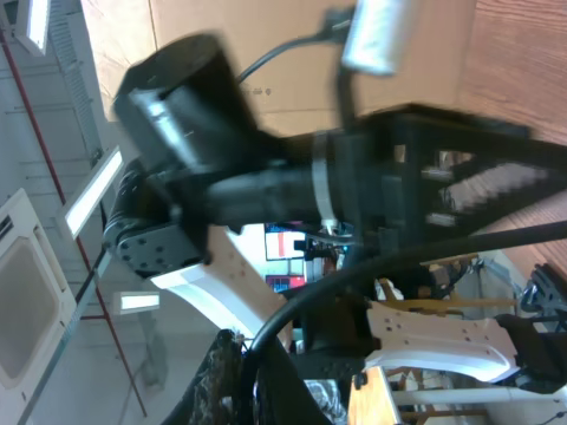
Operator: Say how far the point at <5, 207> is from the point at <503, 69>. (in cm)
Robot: Around 236.3 centimetres.
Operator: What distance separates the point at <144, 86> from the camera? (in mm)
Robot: Close to 202 millimetres.
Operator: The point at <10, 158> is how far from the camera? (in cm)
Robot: About 310.8 centimetres from the camera.
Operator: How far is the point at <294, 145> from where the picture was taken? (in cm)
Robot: The point at <294, 145> sits about 23.7 centimetres away.
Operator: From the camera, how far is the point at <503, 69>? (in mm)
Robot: About 700 millimetres.
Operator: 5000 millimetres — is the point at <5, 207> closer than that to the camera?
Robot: Yes.
